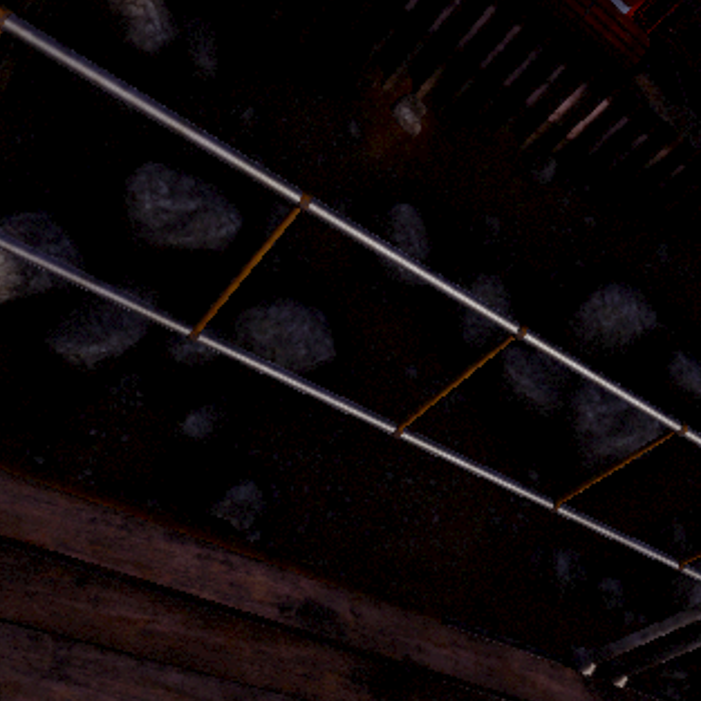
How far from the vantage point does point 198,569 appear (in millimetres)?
2353

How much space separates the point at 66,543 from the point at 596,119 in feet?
37.6

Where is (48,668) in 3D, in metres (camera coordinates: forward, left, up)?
(2.01, 0.73, -0.78)

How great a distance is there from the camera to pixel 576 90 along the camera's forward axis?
36.0 feet

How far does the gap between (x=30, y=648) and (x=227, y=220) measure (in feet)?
25.5

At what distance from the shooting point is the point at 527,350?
1048 centimetres

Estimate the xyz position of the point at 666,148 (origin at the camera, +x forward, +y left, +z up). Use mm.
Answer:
(11559, -5517, 3531)

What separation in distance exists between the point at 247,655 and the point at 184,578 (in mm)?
298

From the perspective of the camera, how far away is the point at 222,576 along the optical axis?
2.39 m

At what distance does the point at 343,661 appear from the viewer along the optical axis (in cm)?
249

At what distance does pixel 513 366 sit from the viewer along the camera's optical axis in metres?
10.2

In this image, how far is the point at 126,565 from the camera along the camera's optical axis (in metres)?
2.24

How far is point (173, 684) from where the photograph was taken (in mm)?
2146

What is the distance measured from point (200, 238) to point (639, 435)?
647 cm

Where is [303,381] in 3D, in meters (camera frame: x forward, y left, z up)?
(1.93, 0.11, -0.07)

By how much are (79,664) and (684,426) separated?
1.72 metres

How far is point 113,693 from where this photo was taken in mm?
2055
